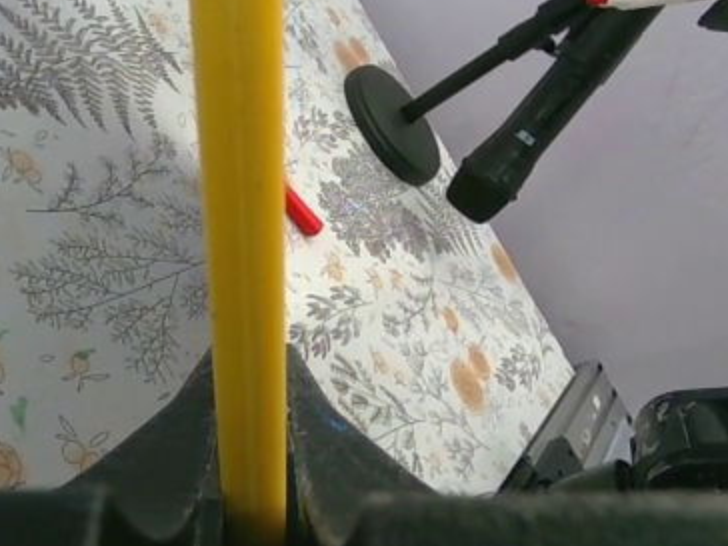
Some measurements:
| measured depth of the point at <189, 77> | 46.2 cm |
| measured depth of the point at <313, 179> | 52.9 cm |
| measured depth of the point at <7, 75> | 33.5 cm |
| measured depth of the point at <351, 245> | 52.7 cm |
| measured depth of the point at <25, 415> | 26.5 cm |
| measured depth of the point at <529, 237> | 81.5 cm |
